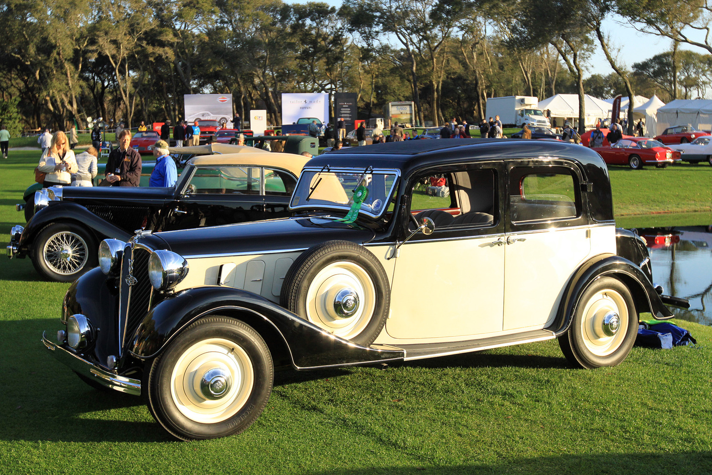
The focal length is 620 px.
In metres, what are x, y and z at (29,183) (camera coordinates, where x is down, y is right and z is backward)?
(-1.81, -10.96, -20.72)

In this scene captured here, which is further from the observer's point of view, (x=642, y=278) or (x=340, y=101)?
(x=340, y=101)

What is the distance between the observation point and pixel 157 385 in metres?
3.51

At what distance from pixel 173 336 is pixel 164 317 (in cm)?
13

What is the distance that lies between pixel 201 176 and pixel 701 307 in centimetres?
698

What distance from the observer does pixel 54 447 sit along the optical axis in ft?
11.8

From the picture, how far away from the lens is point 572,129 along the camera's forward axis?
33.0 metres

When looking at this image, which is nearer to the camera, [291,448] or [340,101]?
[291,448]

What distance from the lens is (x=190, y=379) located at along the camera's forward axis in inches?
144

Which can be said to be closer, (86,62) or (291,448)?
(291,448)

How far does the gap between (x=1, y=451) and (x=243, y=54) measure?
58.7 m

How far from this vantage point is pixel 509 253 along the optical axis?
4.66 metres

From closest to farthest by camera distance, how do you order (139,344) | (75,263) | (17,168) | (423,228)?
(139,344), (423,228), (75,263), (17,168)

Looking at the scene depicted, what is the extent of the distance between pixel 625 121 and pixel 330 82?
3072 centimetres

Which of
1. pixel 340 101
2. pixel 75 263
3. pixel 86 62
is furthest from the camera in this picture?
pixel 86 62

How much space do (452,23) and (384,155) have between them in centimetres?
5288

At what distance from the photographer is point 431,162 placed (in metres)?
4.50

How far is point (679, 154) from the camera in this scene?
27.5 meters

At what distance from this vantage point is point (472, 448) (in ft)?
11.8

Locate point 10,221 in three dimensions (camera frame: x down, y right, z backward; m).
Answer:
(-0.33, -7.33, -13.11)

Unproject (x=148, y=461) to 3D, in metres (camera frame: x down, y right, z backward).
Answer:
(1.25, -1.16, -3.44)

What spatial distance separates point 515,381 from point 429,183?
1667 millimetres

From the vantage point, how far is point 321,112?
1624 inches
